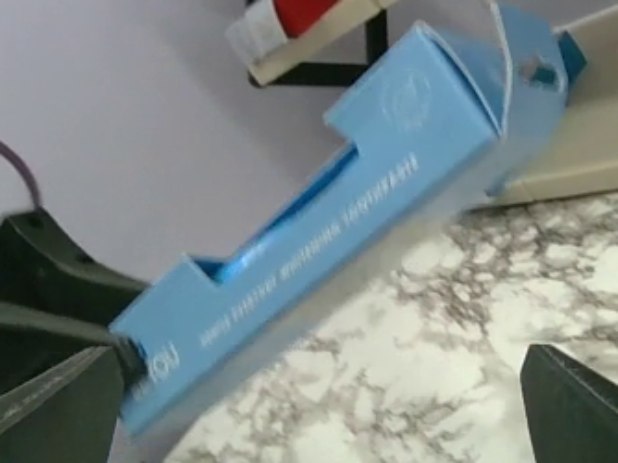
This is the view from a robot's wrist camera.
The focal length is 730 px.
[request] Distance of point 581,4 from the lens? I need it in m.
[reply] 0.855
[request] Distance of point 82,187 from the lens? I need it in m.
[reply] 0.817
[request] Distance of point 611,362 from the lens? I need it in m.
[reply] 0.423
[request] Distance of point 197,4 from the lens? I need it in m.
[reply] 0.858
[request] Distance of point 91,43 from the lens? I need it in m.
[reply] 0.818
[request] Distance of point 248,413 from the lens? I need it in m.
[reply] 0.750
